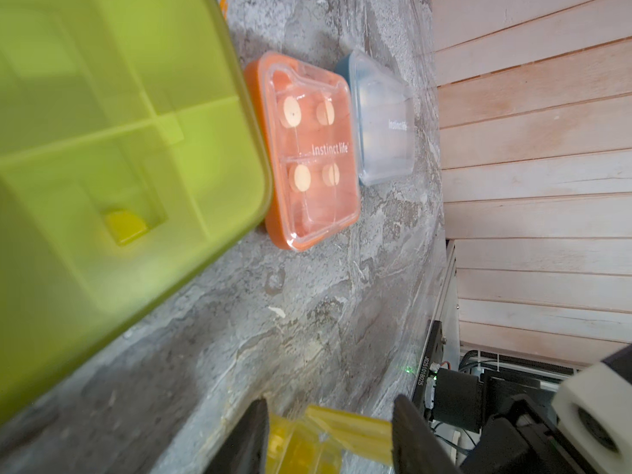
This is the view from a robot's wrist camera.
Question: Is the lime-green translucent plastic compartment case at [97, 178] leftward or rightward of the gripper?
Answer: Pretty sure it's left.

